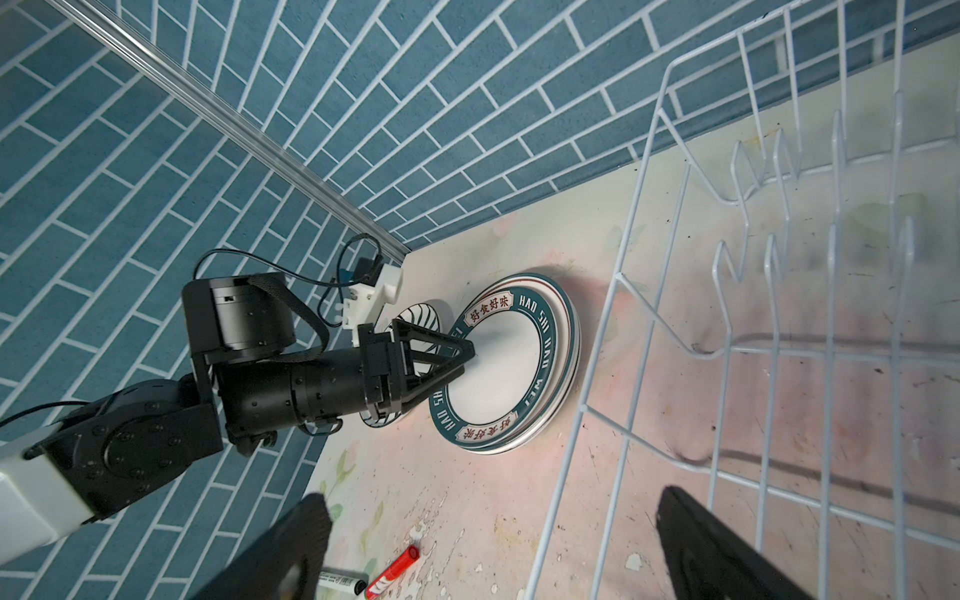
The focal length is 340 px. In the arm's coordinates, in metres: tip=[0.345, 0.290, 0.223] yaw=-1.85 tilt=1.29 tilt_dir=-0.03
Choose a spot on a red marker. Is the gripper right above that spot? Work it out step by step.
Red marker: at (395, 573)
Going straight down, the gripper lands at: (700, 579)
Error right in the image ≈ -0.298 m
Error up in the image ≈ 0.025 m
Image right, in the arm's axes = (cos(yaw), sin(yaw)) = (cos(-1.85), sin(-1.85)) = (-0.276, -0.961)
Image up, in the arm's axes = (-sin(yaw), cos(yaw)) = (0.961, -0.276)
Move = error right × image right + error up × image up = -0.298 × (-0.276, -0.961) + 0.025 × (0.961, -0.276) = (0.106, 0.279) m
Goal = tip + move = (0.345, 0.290) + (0.106, 0.279) = (0.451, 0.569) m
Length of the move = √(0.106² + 0.279²) = 0.298 m
Lined up (within 0.02 m)? 0.298 ≥ 0.02, so no
